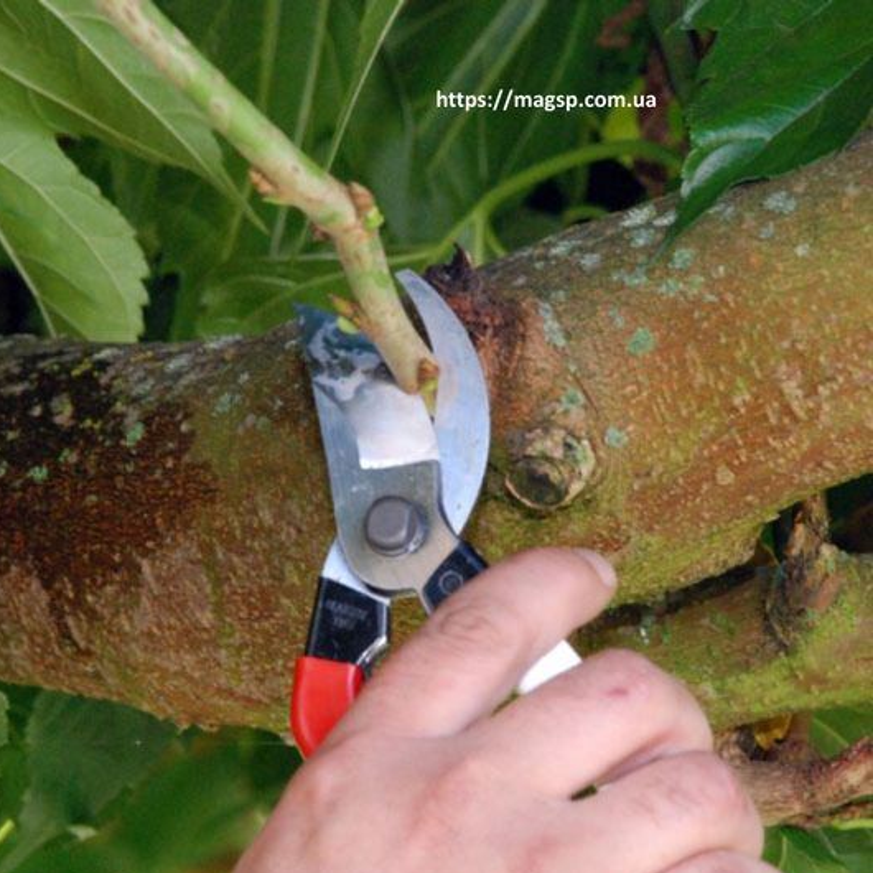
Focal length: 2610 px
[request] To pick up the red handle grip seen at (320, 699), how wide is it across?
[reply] 1.6 cm
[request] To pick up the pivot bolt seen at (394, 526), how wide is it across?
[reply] 1.7 cm
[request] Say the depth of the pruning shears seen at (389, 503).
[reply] 76.5 cm
